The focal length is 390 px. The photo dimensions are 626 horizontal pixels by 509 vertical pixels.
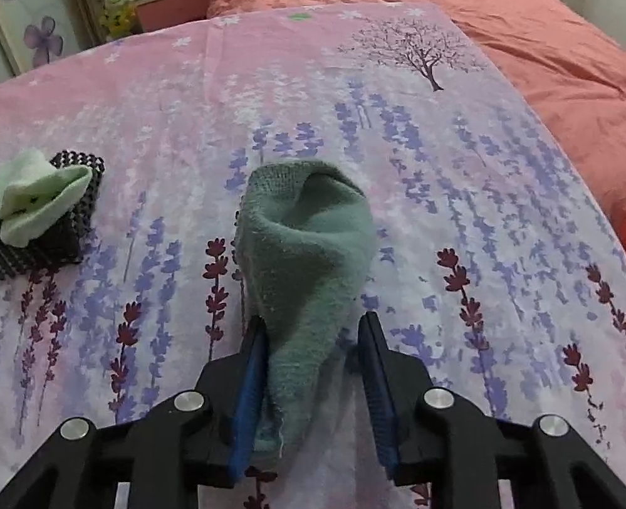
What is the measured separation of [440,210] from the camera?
160 mm

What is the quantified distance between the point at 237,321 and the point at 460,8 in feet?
4.129

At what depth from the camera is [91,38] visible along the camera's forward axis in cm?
171.0

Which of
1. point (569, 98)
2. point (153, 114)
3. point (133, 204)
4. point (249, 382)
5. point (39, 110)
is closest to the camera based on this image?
point (249, 382)

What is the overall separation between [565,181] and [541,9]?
136.6cm

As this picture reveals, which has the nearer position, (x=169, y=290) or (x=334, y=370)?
(x=334, y=370)

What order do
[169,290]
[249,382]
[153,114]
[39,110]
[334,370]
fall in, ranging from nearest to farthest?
[249,382] < [334,370] < [169,290] < [153,114] < [39,110]

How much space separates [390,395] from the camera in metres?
0.078

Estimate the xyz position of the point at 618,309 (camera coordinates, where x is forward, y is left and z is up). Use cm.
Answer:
(12.3, -12.6, -2.5)

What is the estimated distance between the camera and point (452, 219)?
15.6 cm

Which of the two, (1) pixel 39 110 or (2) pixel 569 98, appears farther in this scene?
(2) pixel 569 98

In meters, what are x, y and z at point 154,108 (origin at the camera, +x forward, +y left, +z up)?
(0.228, 0.105, 0.096)

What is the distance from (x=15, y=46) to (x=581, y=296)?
1821 mm

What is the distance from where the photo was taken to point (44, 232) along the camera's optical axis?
0.146m

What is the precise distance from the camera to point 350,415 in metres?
0.113

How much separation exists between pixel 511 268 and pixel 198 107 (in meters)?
0.197

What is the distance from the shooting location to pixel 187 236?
16.0cm

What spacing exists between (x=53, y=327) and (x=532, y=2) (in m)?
1.621

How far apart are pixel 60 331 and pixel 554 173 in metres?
0.246

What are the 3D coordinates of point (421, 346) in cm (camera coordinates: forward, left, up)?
(12.5, -3.7, -3.2)

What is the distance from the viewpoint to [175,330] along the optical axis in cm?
13.4

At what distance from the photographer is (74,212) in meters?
0.153

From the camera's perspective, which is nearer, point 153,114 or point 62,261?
point 62,261
